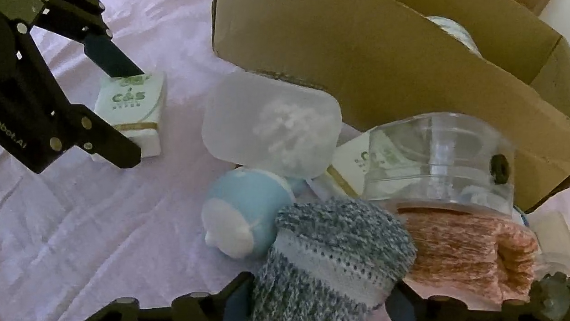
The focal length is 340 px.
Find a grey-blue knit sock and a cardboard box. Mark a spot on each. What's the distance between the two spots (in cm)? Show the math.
Grey-blue knit sock: at (338, 255), depth ≈ 11.7 cm
Cardboard box: at (326, 6), depth ≈ 18.1 cm
Offset across the image ≈ 13.7 cm
Depth offset = 18.1 - 11.7 = 6.4 cm
Straight-line distance = √(offset across the image² + depth offset²) = √(13.7² + 6.4²) = 15.1 cm
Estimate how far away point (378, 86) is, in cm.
20.9
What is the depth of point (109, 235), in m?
0.161
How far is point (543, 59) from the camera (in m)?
0.299
